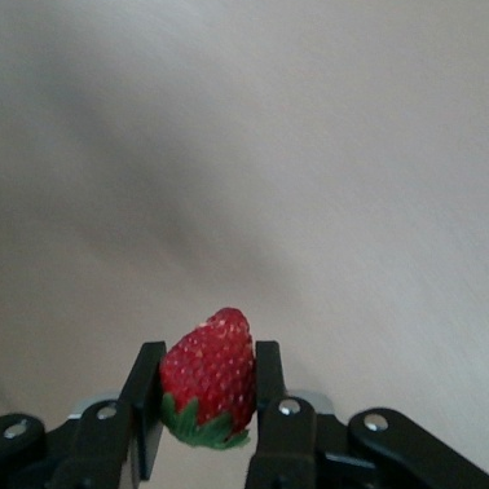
**is the strawberry seen at (207,371) thinner than 0.05 meters across
Return JSON.**
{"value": true}

